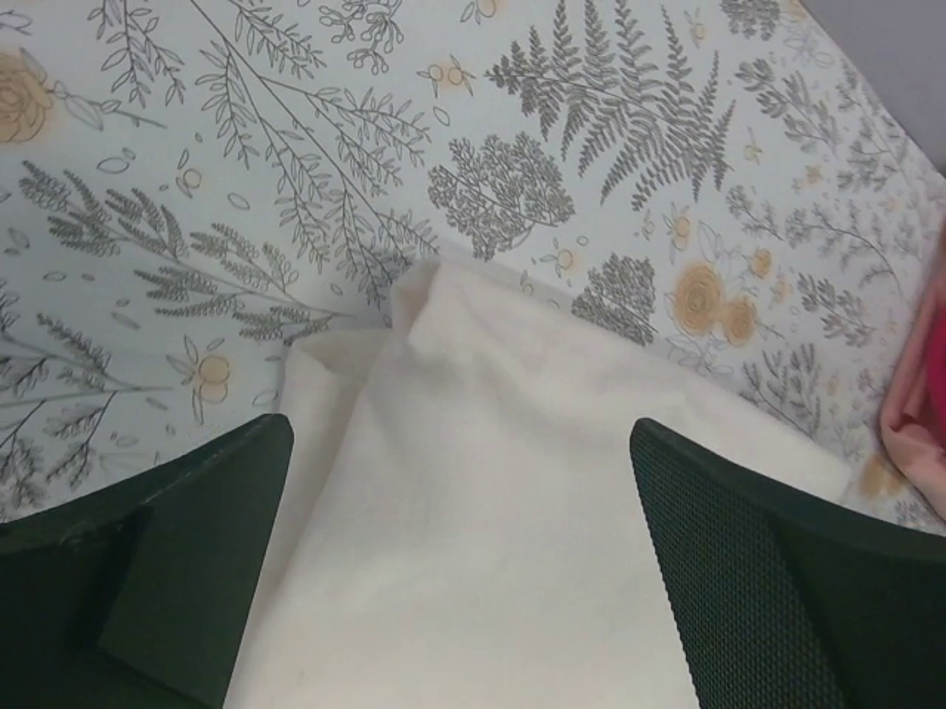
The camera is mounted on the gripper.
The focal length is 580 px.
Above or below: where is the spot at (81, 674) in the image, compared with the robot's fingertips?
Below.

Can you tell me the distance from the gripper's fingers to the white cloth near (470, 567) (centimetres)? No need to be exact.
10 centimetres.

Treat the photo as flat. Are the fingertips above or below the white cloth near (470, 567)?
Above.

